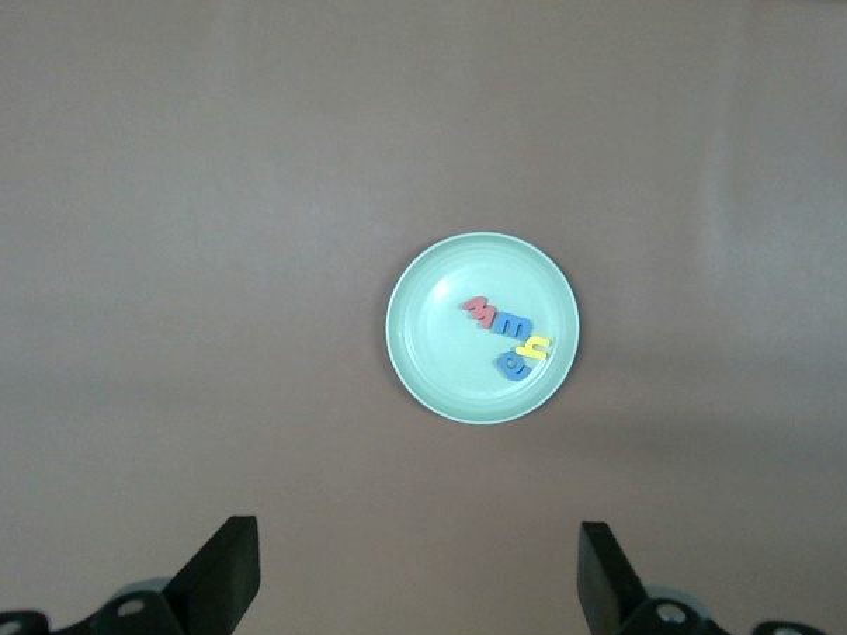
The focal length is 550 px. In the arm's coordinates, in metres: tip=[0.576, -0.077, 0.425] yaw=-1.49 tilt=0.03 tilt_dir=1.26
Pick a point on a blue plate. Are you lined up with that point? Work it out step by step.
Blue plate: pixel (457, 361)
Going straight down, the gripper lands at: (457, 371)
Error right in the picture ≈ 0.000 m
Error up in the picture ≈ 0.010 m
Picture right, in the arm's axes = (cos(yaw), sin(yaw)) = (cos(-1.49), sin(-1.49)) = (0.081, -0.997)
Picture up, in the arm's axes = (-sin(yaw), cos(yaw)) = (0.997, 0.081)
Move = error right · picture right + error up · picture up = 0.000 · (0.081, -0.997) + 0.010 · (0.997, 0.081) = (0.010, 0.001) m
Target = tip + move = (0.576, -0.077) + (0.010, 0.001) = (0.586, -0.076) m
Distance to move = √(0.010² + 0.001²) = 0.010 m
Lined up (within 0.02 m)? 0.010 < 0.02, so yes
